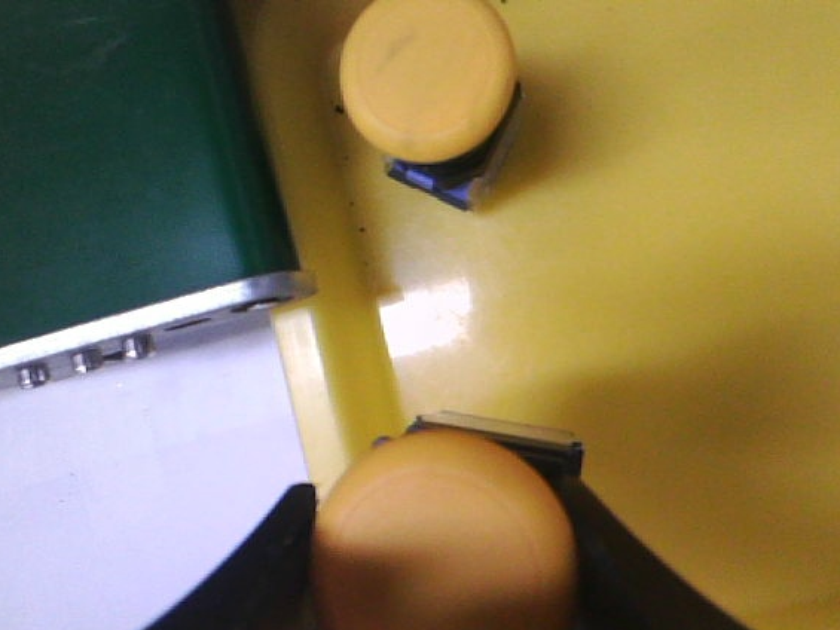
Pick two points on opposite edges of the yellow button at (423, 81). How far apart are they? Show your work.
Physical size ≈ 3.9 cm
Opposite edges: (341, 81), (515, 81)
Apparent size = 515 − 341 = 174 px
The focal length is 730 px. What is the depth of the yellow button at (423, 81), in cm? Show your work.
Depth = focal length × physical size ÷ apparent size = 730 × 3.9 ÷ 174 = 16.4 cm
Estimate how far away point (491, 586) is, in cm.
9.0
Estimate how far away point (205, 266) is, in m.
0.172
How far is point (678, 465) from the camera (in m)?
0.226
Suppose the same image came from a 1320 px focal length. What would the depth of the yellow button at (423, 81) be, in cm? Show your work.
Depth = focal length × physical size ÷ apparent size = 1320 × 3.9 ÷ 174 = 29.6 cm
